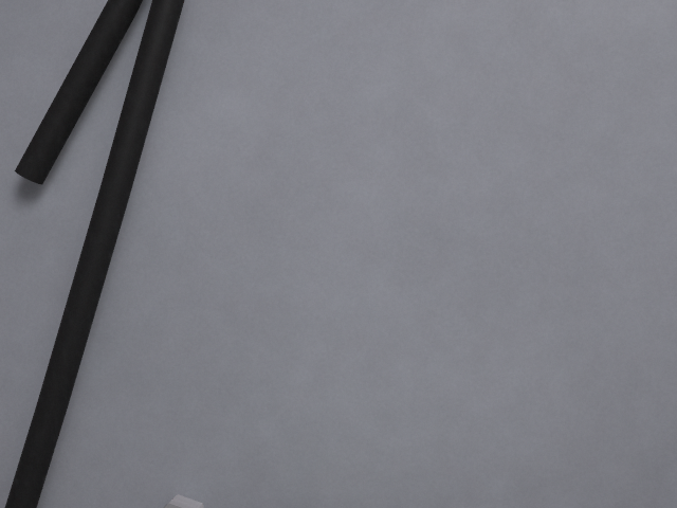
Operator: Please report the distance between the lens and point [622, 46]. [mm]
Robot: 122 millimetres.
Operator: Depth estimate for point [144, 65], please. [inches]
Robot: 5.0 inches.
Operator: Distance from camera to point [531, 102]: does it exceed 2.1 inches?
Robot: Yes.
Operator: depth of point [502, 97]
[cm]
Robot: 12.5 centimetres.
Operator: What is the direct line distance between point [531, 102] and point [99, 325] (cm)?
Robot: 9.9 centimetres.
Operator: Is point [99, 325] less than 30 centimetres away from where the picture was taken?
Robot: Yes.
